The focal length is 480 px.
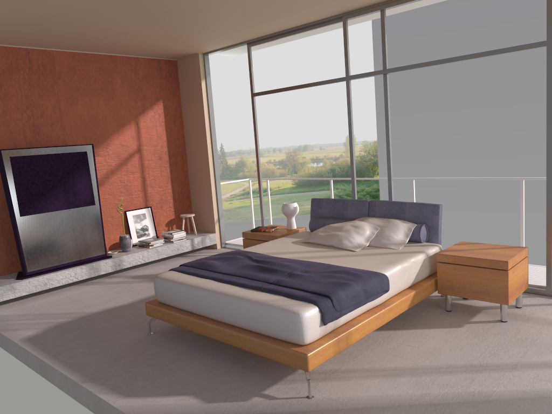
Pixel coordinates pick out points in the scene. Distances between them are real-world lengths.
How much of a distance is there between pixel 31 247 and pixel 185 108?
332 cm

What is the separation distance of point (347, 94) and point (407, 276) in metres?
2.63

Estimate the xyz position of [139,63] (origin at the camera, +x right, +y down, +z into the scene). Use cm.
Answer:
(-211, -222, 741)

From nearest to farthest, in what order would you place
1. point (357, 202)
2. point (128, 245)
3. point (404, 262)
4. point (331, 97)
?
1. point (404, 262)
2. point (357, 202)
3. point (128, 245)
4. point (331, 97)

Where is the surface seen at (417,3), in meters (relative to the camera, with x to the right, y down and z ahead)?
(1.65, -2.37, 5.57)

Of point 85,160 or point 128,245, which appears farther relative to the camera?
point 128,245

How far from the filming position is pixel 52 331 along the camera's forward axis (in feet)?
15.6

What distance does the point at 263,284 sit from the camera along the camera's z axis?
3812mm

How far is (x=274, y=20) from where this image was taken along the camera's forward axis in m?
5.85

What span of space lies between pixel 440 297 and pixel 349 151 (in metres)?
20.9

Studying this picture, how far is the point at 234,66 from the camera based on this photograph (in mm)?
24015

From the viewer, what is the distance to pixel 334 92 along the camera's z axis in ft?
81.5

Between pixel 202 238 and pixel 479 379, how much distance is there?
518 cm

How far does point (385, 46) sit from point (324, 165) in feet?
65.0

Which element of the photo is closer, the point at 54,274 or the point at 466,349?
the point at 466,349

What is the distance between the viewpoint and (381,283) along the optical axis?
3.82 m

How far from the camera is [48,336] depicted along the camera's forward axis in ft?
15.2

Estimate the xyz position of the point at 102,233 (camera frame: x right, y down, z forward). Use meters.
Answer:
(-2.38, 0.36, 6.58)

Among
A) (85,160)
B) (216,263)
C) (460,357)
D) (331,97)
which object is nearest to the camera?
(460,357)

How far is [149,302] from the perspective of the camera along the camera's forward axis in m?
4.45

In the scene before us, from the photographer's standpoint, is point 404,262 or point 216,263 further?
point 216,263

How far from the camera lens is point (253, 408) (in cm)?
311

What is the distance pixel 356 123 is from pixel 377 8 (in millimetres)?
20100
